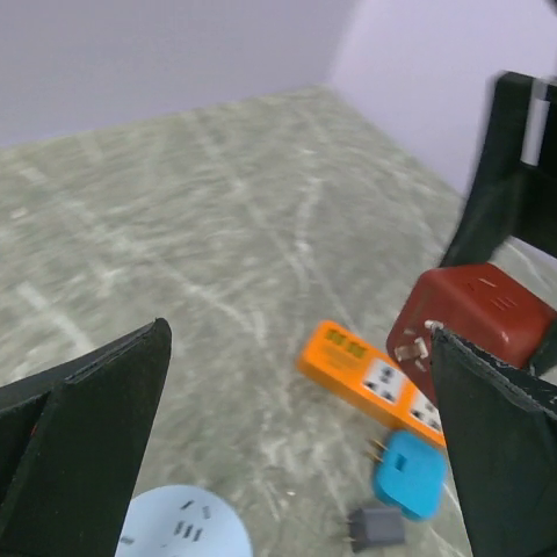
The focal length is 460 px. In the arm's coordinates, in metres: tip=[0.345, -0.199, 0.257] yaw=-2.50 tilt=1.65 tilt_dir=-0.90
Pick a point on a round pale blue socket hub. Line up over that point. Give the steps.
Round pale blue socket hub: at (174, 521)
Going straight down, the gripper lands at: (196, 523)
Error right in the picture ≈ -0.014 m
Error up in the picture ≈ -0.001 m
Picture right, in the arm's axes = (cos(yaw), sin(yaw)) = (cos(-2.50), sin(-2.50)) = (-0.801, -0.598)
Picture up, in the arm's axes = (-sin(yaw), cos(yaw)) = (0.598, -0.801)
Move = error right × picture right + error up × picture up = -0.014 × (-0.801, -0.598) + (-0.001) × (0.598, -0.801) = (0.011, 0.009) m
Goal = tip + move = (0.345, -0.199) + (0.011, 0.009) = (0.356, -0.190) m
Length of the move = √(0.011² + 0.009²) = 0.014 m
Lined up before the move (within 0.02 m)? 0.014 < 0.02, so yes
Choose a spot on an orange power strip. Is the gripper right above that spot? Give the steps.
Orange power strip: at (360, 374)
Going straight down, the gripper lands at: (196, 523)
Error right in the picture ≈ 0.123 m
Error up in the picture ≈ 0.139 m
Picture right, in the arm's axes = (cos(yaw), sin(yaw)) = (cos(-2.50), sin(-2.50)) = (-0.801, -0.598)
Picture up, in the arm's axes = (-sin(yaw), cos(yaw)) = (0.598, -0.801)
Move = error right × picture right + error up × picture up = 0.123 × (-0.801, -0.598) + 0.139 × (0.598, -0.801) = (-0.015, -0.185) m
Goal = tip + move = (0.345, -0.199) + (-0.015, -0.185) = (0.330, -0.384) m
Length of the move = √((-0.015)² + (-0.185)²) = 0.186 m
Lined up (within 0.02 m)? 0.186 ≥ 0.02, so no
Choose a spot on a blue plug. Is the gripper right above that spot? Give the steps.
Blue plug: at (412, 470)
Going straight down, the gripper lands at: (196, 523)
Error right in the picture ≈ 0.175 m
Error up in the picture ≈ 0.066 m
Picture right, in the arm's axes = (cos(yaw), sin(yaw)) = (cos(-2.50), sin(-2.50)) = (-0.801, -0.598)
Picture up, in the arm's axes = (-sin(yaw), cos(yaw)) = (0.598, -0.801)
Move = error right × picture right + error up × picture up = 0.175 × (-0.801, -0.598) + 0.066 × (0.598, -0.801) = (-0.101, -0.158) m
Goal = tip + move = (0.345, -0.199) + (-0.101, -0.158) = (0.244, -0.357) m
Length of the move = √((-0.101)² + (-0.158)²) = 0.188 m
Lined up (within 0.02 m)? 0.188 ≥ 0.02, so no
